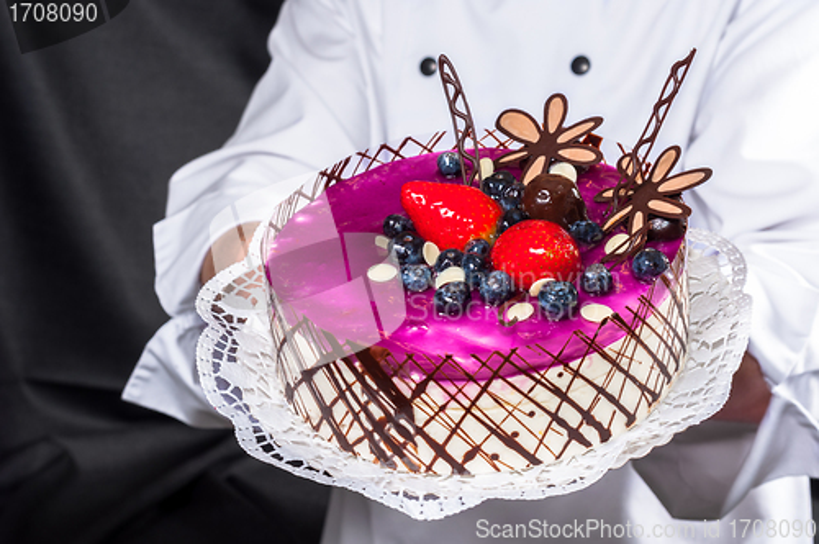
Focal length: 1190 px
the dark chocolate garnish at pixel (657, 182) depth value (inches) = 23.3
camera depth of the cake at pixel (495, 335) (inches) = 22.6
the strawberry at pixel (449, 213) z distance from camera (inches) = 24.2
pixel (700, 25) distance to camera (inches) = 31.7
